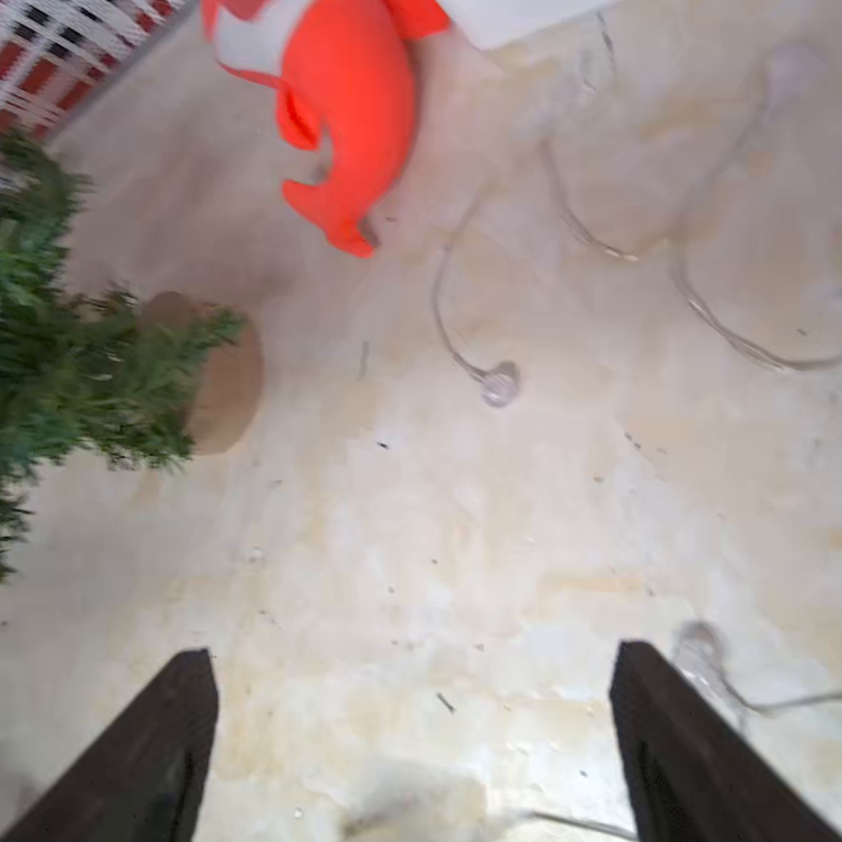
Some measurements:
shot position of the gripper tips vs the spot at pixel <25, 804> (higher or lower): higher
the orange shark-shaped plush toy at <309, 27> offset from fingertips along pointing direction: 0.299m
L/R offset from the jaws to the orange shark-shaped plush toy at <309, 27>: 0.058m to the left
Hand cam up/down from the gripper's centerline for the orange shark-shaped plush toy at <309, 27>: up
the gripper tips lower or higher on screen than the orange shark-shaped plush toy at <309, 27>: lower
